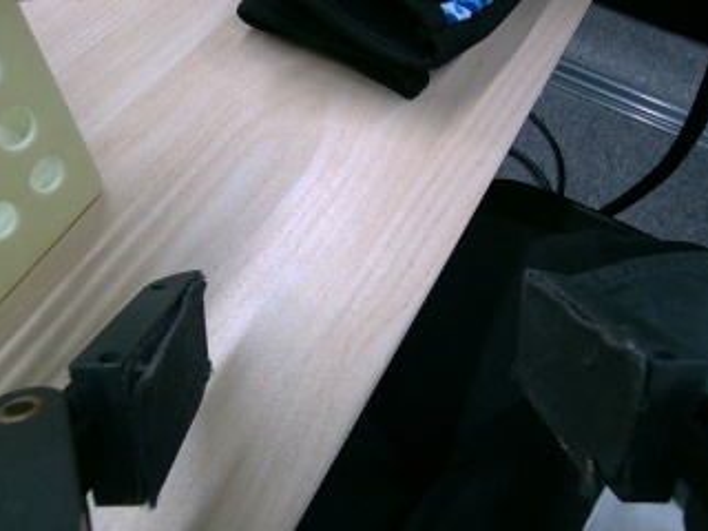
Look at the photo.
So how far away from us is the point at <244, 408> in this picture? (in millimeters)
Maybe 111 mm.
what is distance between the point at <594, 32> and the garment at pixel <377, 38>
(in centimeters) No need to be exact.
Approximately 139 cm.
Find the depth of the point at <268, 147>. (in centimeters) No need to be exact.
The camera is 15 cm from the point at <268, 147>.
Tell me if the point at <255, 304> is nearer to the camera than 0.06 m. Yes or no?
no
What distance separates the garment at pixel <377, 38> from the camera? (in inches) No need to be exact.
That's 6 in.
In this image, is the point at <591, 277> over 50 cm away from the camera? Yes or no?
no
